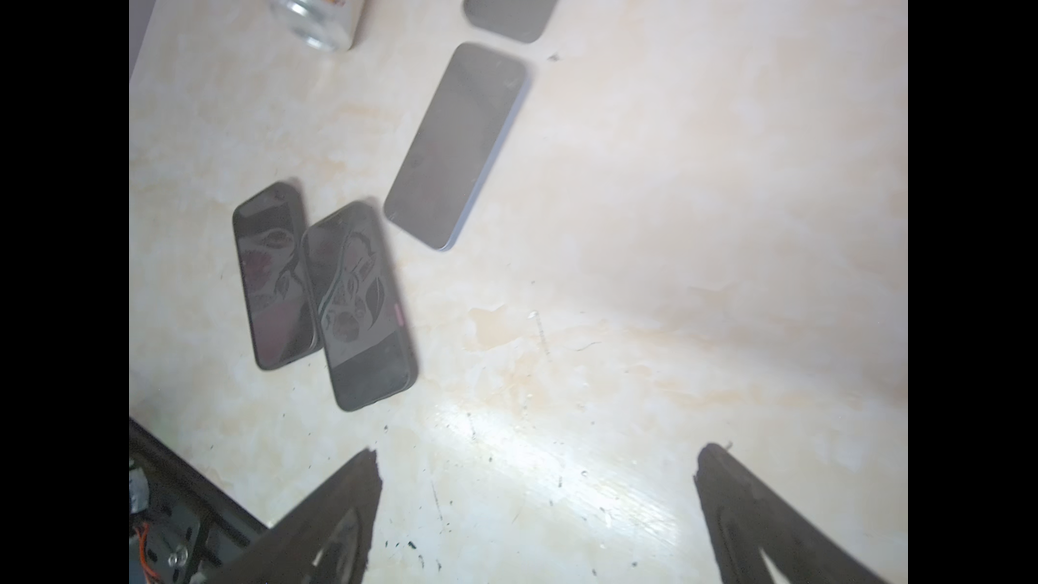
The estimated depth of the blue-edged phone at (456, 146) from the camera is 252 millimeters.
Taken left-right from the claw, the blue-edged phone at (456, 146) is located 58 millimeters to the left.
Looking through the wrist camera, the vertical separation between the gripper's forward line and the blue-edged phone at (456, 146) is 58 millimeters up.
